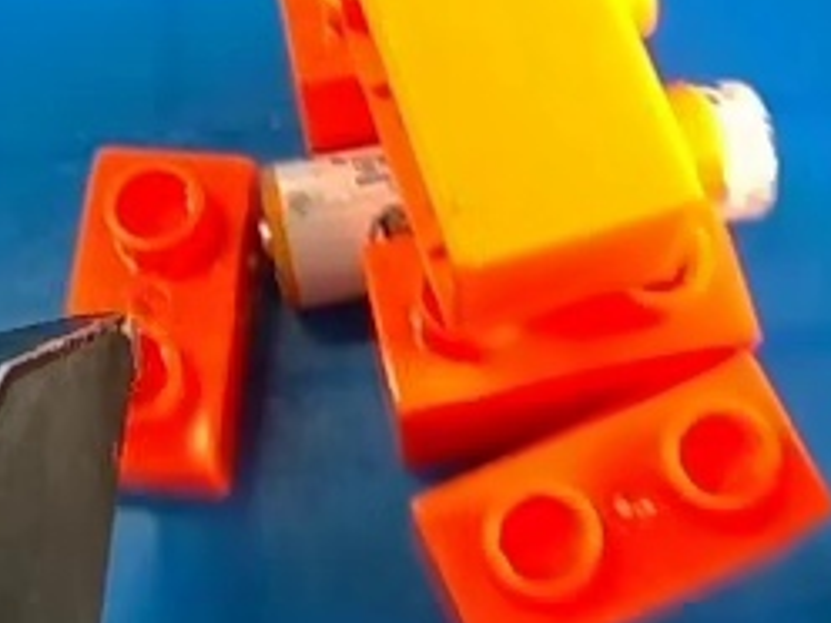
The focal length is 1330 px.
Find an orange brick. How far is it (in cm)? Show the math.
Location: (169, 216)
Endpoints: (142, 491), (174, 150)
Size in pixels = √((174 − 142)² + (491 − 150)²) = 342 px
True size ≈ 3.1 cm
Distance from the camera = focal length × true size / size in pixels = 1330 × 3.1 / 342 = 12.1 cm
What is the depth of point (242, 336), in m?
0.122
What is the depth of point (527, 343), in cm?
11.0
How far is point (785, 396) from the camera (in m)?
0.126
